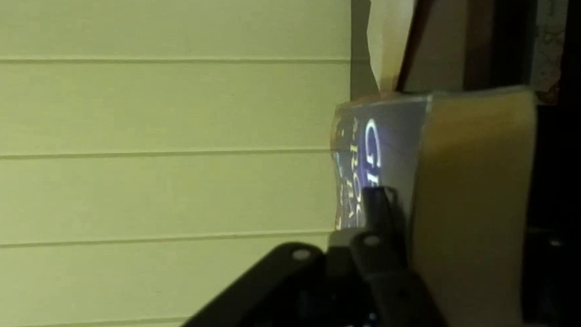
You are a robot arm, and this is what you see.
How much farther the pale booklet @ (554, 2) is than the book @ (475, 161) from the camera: 6.2 in.
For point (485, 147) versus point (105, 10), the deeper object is point (105, 10).
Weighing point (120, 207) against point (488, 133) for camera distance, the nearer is point (488, 133).
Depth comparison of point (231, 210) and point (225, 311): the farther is point (231, 210).
